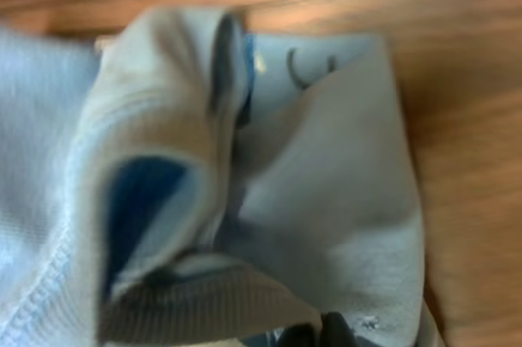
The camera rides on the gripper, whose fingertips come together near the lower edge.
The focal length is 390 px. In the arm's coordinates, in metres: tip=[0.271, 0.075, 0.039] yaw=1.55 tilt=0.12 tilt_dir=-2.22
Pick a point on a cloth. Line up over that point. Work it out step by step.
Cloth: at (177, 192)
Spot straight below the gripper: (327, 255)
Offset right in the image: about -0.045 m
Offset up in the image: about 0.023 m
Image right, in the arm's axes = (cos(yaw), sin(yaw)) = (cos(1.55), sin(1.55)) = (0.021, 1.000)
Image up, in the arm's axes = (-sin(yaw), cos(yaw)) = (-1.000, 0.021)
Move = offset right * image right + offset up * image up = -0.045 * (0.021, 1.000) + 0.023 * (-1.000, 0.021) = (-0.024, -0.045) m
Target = tip + move = (0.271, 0.075) + (-0.024, -0.045) = (0.247, 0.030) m
Length of the move = sqrt((-0.024)^2 + (-0.045)^2) = 0.051 m
Lined up to begin with (within 0.02 m)? 0.051 >= 0.02, so no
